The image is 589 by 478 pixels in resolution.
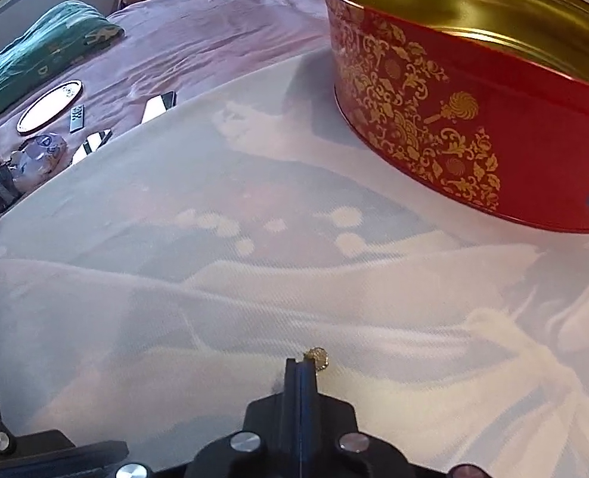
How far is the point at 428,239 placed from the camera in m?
0.167

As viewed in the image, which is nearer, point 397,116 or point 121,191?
point 397,116

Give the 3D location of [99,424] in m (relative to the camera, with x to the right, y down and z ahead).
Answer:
(-0.087, 0.079, 0.129)

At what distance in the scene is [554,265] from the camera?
148 millimetres

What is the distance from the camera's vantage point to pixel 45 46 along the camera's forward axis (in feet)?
3.702

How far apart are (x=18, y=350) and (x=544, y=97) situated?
28.3 centimetres

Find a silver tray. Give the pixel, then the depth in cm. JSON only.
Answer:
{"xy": [52, 108], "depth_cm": 92.6}

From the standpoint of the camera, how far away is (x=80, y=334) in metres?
0.158

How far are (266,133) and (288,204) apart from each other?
6.7 cm

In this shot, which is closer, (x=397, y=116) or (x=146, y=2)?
(x=397, y=116)

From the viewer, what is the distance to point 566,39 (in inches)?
9.59

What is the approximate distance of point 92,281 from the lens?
17.7cm

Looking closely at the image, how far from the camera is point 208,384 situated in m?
0.137

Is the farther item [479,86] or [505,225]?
[505,225]

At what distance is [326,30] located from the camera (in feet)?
2.859

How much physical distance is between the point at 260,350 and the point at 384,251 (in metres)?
0.071

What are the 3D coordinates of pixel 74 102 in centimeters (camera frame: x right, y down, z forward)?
(-67.5, -43.9, 92.3)

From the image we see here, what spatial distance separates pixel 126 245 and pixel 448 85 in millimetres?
180
